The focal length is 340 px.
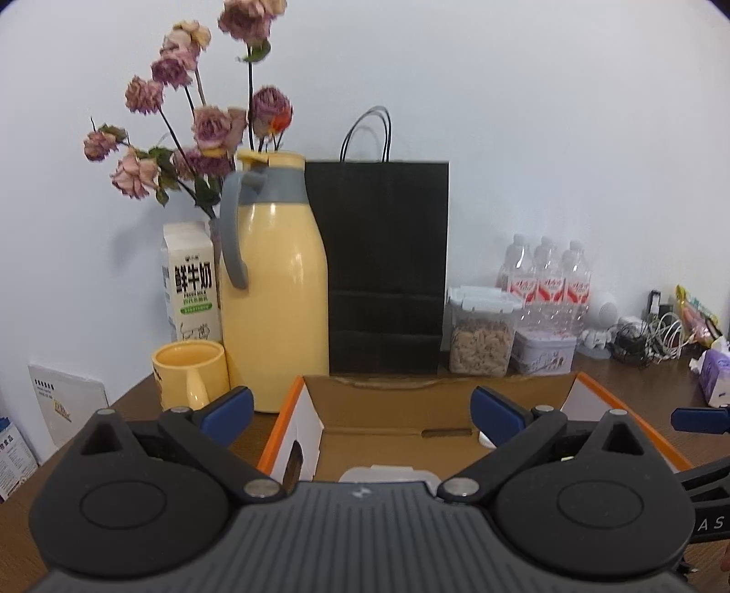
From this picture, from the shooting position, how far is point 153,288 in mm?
634

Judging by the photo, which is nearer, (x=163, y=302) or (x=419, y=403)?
(x=419, y=403)

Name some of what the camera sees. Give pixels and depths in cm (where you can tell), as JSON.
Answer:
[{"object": "yellow mug", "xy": [189, 376], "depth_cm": 32.8}, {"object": "white-lidded container", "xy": [388, 475]}]

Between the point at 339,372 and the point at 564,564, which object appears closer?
the point at 564,564

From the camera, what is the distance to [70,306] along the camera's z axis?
652 mm

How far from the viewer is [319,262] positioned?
40.4 centimetres

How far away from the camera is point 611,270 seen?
595 mm

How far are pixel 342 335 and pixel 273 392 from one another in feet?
0.55

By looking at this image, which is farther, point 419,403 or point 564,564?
point 419,403

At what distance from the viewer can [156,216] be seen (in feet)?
1.98

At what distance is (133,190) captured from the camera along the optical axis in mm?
369

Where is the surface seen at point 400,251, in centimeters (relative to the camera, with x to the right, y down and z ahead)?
(5.5, -7.9, 49.5)

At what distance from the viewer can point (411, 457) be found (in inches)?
12.52

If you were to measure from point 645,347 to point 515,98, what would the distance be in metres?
0.59

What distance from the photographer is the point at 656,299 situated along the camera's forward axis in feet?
1.89

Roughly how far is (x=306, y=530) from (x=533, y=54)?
799 mm

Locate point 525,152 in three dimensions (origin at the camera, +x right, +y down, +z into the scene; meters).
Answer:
(0.311, -0.293, 0.552)

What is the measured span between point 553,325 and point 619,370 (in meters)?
0.17
